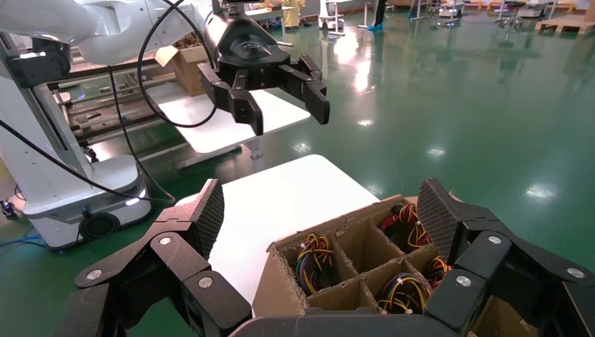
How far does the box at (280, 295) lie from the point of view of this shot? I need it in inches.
17.5 inches.
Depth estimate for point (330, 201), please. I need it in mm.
950 millimeters.
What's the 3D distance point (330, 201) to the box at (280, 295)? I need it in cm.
52.7 centimeters.
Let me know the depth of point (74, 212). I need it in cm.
165.8 centimeters.
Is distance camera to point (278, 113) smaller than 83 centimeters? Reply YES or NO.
NO.
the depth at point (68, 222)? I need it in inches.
65.2 inches.
